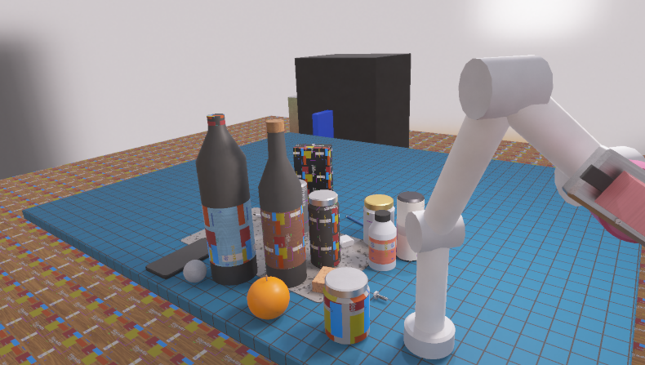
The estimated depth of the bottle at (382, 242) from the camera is 0.784 metres.
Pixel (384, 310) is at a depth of 0.694 metres.
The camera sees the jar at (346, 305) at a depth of 0.592 metres.
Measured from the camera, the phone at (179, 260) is 0.864 metres away.
